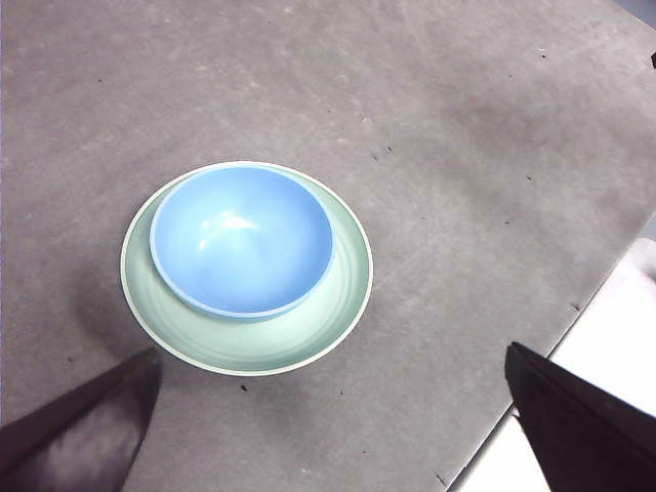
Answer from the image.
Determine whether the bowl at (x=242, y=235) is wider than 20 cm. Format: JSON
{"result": false}
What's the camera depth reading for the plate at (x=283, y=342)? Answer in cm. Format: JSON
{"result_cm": 35.8}
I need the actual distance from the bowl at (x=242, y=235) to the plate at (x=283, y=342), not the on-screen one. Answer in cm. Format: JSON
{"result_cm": 11.3}
